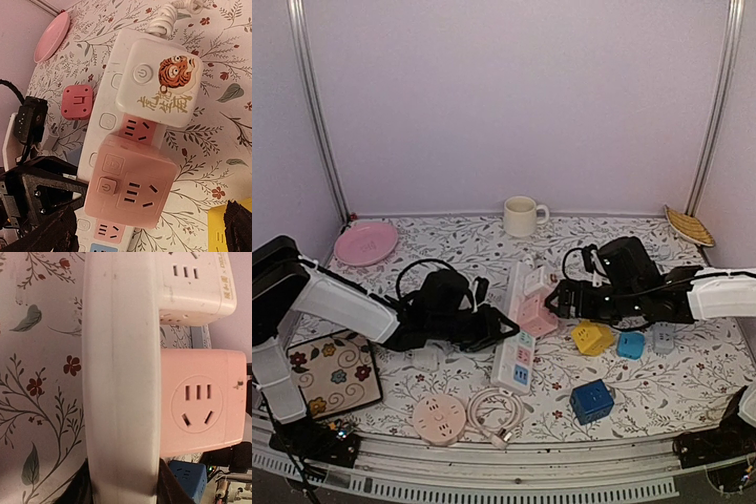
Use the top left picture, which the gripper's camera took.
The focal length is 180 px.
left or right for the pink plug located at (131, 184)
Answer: Left
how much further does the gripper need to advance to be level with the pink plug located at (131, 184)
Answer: 0.03m
